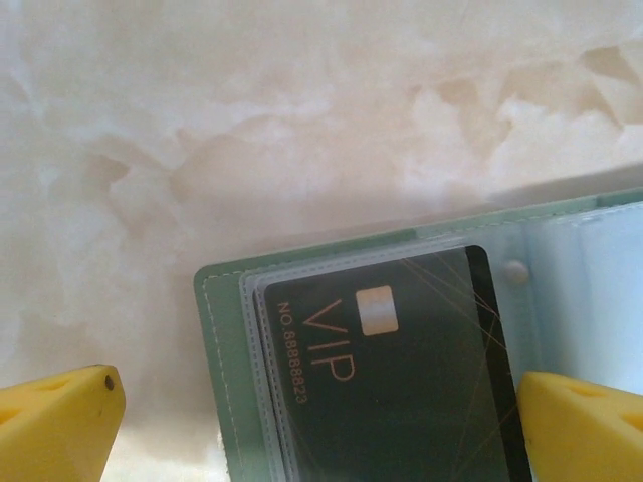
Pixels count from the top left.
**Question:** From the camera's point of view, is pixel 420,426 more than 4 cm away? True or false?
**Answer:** True.

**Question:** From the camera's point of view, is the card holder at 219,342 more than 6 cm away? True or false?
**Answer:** True.

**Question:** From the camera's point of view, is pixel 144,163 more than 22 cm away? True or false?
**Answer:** False.

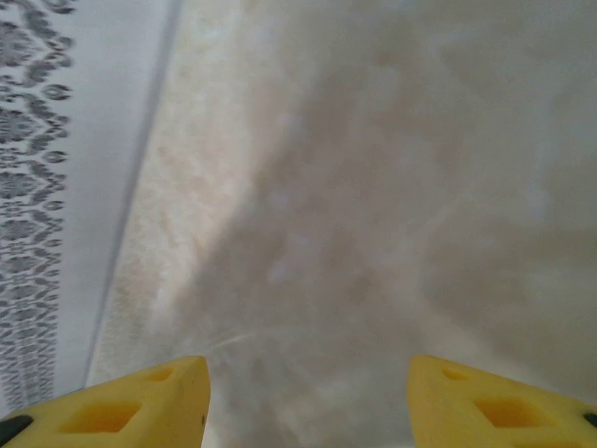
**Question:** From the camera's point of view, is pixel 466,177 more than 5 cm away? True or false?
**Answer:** True.

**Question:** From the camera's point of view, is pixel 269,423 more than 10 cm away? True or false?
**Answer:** True.

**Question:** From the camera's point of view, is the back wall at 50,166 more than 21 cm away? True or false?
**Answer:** True.

